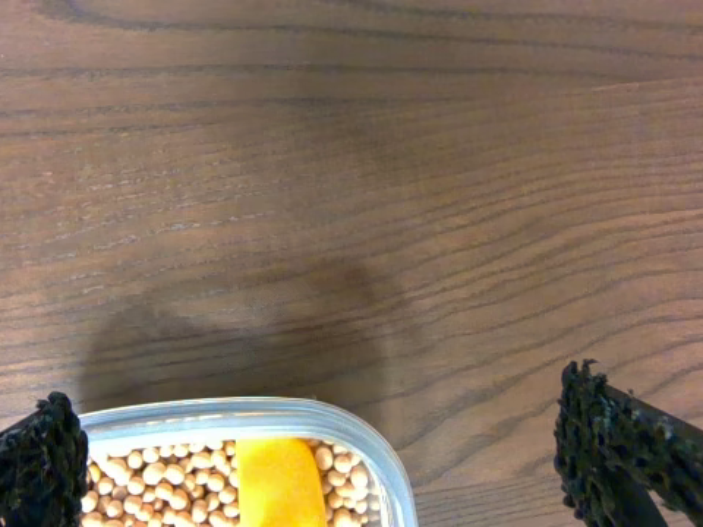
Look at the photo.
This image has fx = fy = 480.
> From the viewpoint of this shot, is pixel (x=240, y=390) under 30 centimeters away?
Yep.
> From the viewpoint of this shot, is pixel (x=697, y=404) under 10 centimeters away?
Nope.
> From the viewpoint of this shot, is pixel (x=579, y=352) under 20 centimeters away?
Nope.
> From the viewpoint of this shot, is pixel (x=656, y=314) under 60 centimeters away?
Yep.
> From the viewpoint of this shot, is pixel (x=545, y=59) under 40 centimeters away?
Yep.
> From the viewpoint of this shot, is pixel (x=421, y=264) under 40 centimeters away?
Yep.
